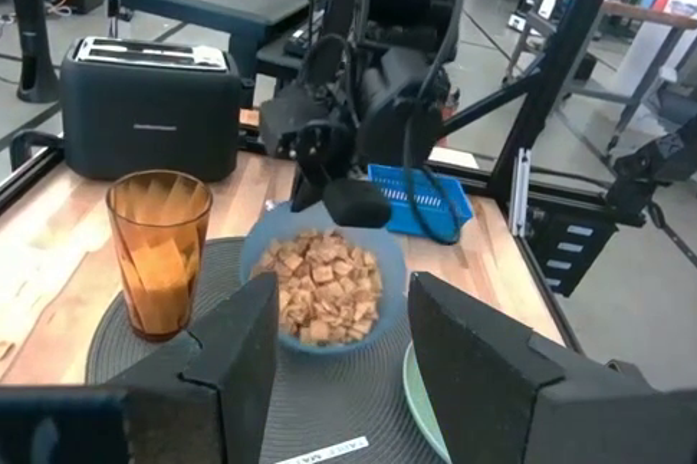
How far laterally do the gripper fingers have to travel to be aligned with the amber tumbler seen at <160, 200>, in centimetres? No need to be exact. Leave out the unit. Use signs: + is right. -15
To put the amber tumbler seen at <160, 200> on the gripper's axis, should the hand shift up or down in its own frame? down
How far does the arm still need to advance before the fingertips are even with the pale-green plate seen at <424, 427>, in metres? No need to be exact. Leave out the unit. 0.22
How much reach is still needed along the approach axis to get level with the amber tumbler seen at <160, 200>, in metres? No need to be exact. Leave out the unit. 0.32
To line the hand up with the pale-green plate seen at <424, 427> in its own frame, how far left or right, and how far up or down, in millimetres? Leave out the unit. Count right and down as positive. (+97, +264)
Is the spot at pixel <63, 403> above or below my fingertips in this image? below
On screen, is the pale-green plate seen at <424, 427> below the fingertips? yes
